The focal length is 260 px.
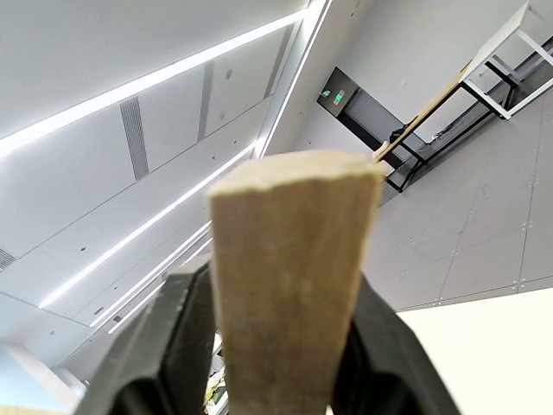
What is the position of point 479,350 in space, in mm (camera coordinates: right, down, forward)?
(347, 202, 437)

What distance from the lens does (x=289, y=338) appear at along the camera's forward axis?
0.199ft

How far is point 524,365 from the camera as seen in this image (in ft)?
1.18

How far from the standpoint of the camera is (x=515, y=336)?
1.316ft

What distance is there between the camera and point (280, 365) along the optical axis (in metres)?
0.06

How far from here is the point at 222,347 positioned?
0.206ft

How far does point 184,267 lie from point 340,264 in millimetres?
47

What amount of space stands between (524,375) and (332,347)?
0.47 m

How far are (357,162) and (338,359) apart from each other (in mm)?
46

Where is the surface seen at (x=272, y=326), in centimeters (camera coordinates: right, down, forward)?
(0.0, 2.2, 6.0)

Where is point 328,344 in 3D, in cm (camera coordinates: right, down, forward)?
(1.3, 2.7, 6.1)

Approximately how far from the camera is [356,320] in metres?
0.06

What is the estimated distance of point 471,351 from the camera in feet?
1.47

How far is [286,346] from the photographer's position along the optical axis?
0.202 ft

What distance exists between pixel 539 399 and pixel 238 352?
1.517 ft

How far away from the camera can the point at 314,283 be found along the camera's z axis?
0.06 meters
